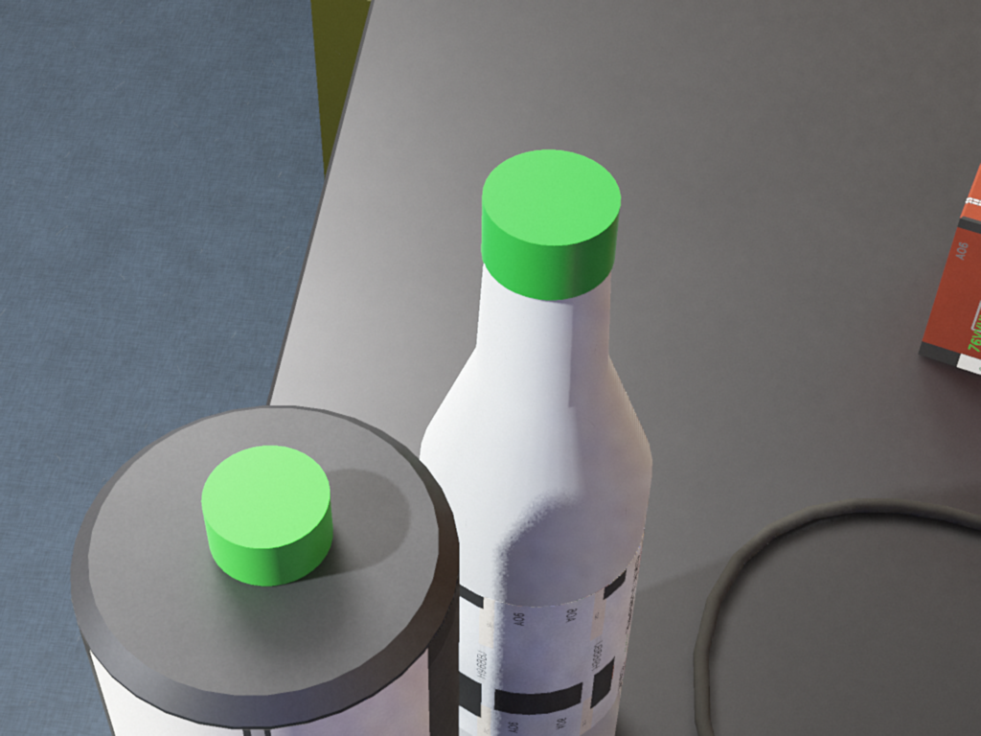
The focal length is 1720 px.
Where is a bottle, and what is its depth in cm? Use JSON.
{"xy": [543, 461], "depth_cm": 40.9}
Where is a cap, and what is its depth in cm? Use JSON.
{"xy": [268, 515], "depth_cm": 31.4}
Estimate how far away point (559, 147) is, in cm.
72.6
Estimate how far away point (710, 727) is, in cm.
54.2
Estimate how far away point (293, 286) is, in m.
1.80
